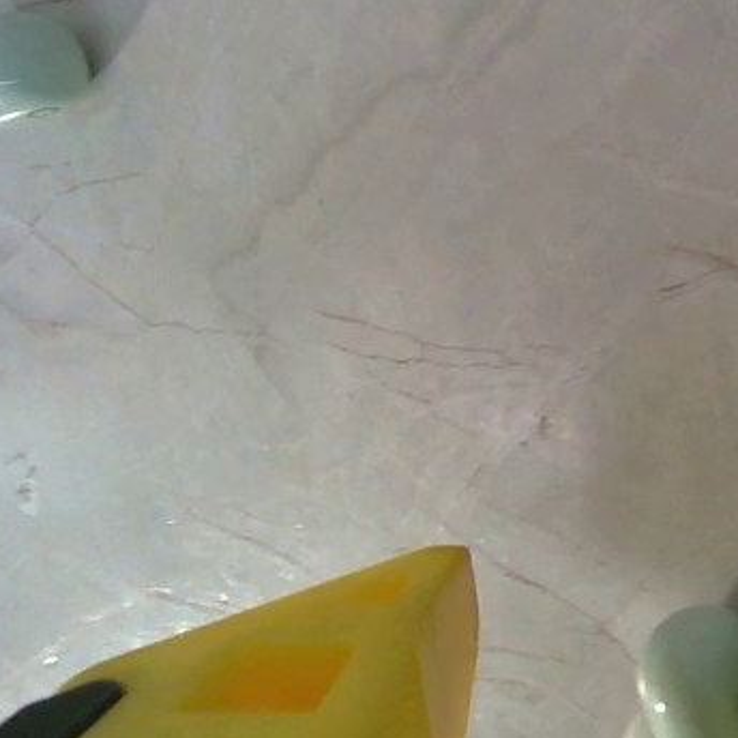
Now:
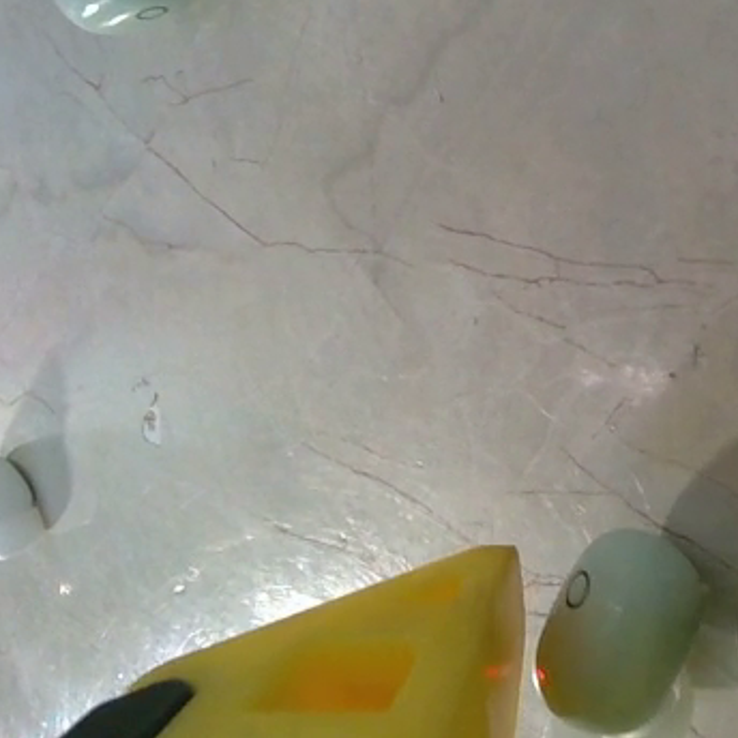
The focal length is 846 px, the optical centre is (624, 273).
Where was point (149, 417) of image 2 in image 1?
[24, 489]
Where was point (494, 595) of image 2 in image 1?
on the gripper
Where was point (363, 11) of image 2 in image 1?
[249, 121]
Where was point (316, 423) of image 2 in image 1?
[198, 491]
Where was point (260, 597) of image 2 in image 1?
hidden
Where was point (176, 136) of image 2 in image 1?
[63, 221]
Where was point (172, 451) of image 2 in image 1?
[49, 522]
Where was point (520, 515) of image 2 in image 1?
hidden
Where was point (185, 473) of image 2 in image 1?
[62, 543]
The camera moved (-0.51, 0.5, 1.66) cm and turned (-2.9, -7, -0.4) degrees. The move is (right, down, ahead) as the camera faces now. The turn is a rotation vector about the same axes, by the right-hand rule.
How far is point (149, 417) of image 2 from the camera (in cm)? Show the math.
Match in image 1: (24, 489)
Lens distortion: too large to triangulate
Depth by eye ≈ 15.4 cm
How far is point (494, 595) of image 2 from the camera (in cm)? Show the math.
Match in image 1: it moves with the camera, so can't triangulate
Depth by eye ≈ 7.8 cm
